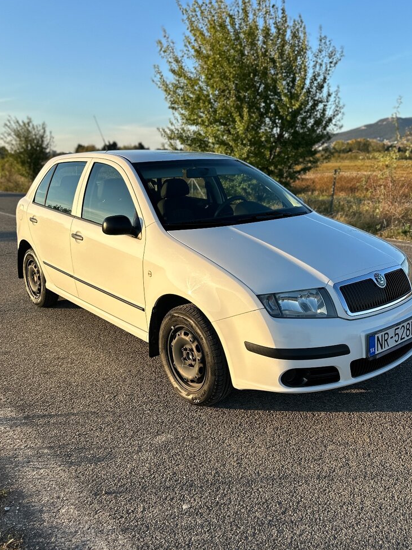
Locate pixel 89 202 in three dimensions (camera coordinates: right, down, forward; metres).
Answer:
(-1.03, -0.64, 4.55)

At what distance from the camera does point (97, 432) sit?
3249mm

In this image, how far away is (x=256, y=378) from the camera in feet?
10.3

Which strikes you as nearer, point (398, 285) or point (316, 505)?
point (316, 505)

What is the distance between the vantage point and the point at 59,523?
8.05 feet

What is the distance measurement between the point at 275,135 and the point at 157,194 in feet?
32.1

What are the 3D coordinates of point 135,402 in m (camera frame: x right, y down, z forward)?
(-0.49, 0.88, 3.60)

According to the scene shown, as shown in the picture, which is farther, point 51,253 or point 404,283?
point 51,253

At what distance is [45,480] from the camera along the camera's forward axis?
2.79 meters

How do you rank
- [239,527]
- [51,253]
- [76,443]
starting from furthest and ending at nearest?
1. [51,253]
2. [76,443]
3. [239,527]

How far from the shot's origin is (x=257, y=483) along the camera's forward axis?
8.92 feet

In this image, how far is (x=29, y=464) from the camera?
9.63ft

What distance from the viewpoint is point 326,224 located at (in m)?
4.12

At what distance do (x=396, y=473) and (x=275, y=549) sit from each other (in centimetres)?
89

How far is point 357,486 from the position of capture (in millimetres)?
2674

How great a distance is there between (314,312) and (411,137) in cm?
967

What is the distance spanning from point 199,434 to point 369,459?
100cm

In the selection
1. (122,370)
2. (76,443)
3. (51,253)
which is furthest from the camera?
(51,253)

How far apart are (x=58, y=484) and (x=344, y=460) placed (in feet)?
5.09

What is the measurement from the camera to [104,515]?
8.25 feet

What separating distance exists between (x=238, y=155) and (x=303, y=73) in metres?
2.50

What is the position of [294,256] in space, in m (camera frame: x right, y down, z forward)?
(0.58, -0.12, 3.37)

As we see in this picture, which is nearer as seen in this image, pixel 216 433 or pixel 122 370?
pixel 216 433
